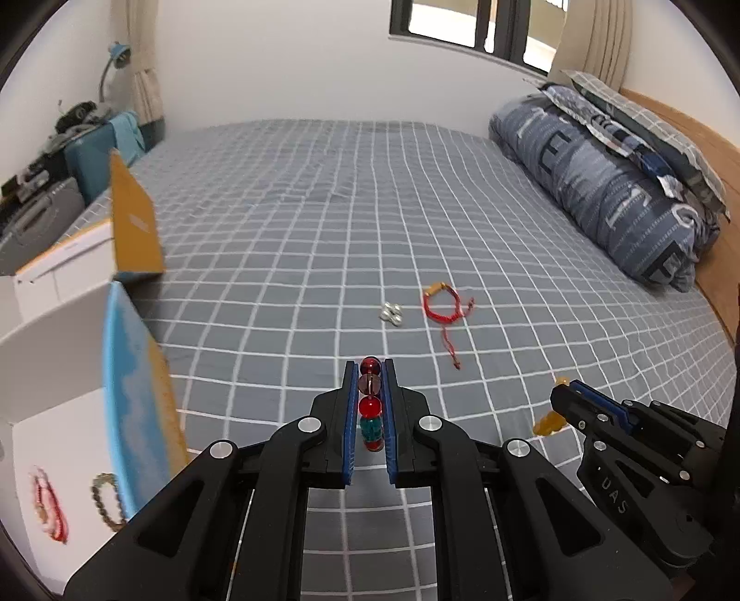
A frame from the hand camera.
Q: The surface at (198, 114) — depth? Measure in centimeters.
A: It's roughly 83.8 cm from the lens.
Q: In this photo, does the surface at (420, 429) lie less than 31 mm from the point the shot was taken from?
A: No
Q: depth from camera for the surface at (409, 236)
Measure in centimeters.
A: It's roughly 47.4 cm from the lens.
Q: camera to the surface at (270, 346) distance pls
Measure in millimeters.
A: Somewhere near 282 mm.
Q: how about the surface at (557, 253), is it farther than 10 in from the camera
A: Yes
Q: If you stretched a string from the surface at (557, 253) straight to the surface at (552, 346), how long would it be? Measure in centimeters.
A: Approximately 29.0 cm.
